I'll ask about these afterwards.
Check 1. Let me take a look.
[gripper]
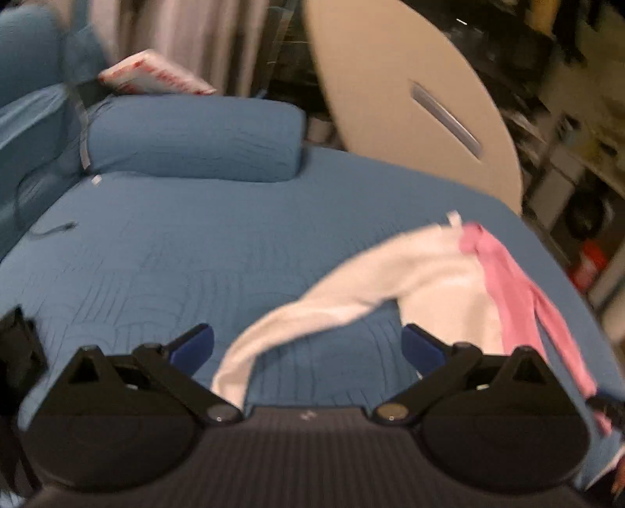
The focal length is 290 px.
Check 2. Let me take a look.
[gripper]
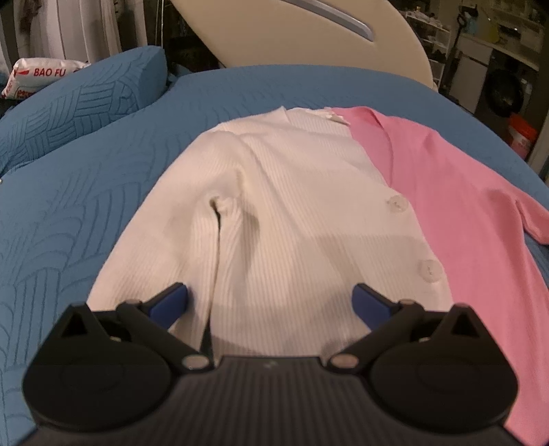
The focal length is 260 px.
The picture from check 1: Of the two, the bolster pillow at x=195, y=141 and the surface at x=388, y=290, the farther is the bolster pillow at x=195, y=141.
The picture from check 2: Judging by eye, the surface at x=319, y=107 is 374 mm from the camera.
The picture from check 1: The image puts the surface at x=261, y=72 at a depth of 1513 mm.
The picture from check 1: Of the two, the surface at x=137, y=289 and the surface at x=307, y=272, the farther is the surface at x=307, y=272.
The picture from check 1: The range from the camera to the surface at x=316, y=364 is 305 mm.
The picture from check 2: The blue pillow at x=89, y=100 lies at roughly 396 mm from the camera.
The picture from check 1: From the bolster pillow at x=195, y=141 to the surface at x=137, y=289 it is 376 mm.
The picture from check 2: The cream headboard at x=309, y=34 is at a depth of 676 mm.
